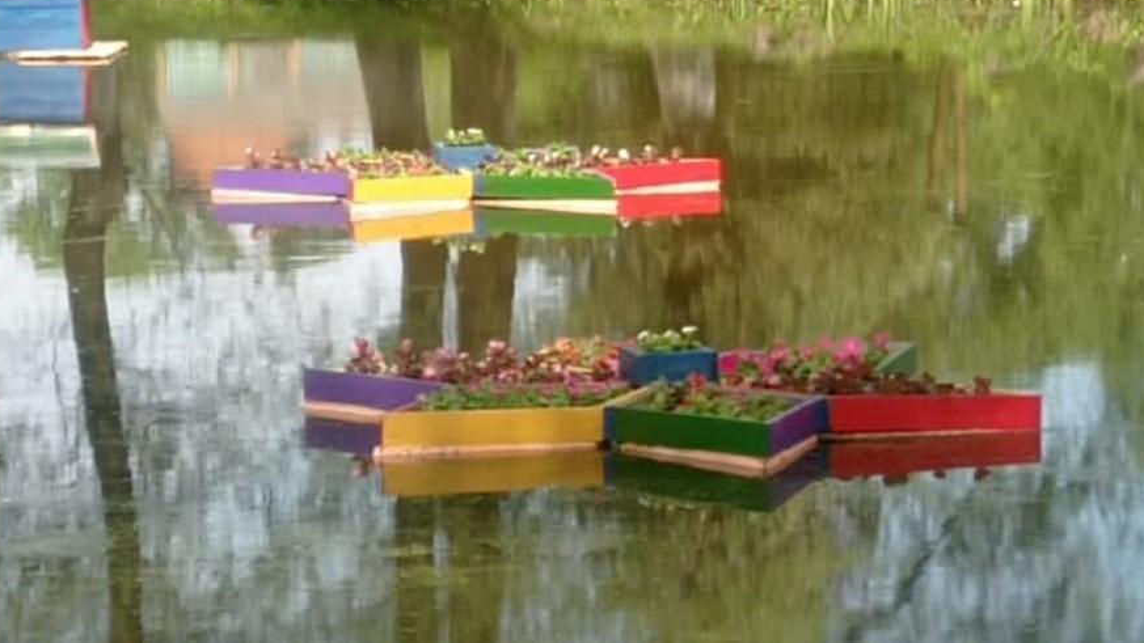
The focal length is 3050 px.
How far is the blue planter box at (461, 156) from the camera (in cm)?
1632.8
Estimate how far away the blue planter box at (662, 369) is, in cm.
1093.8
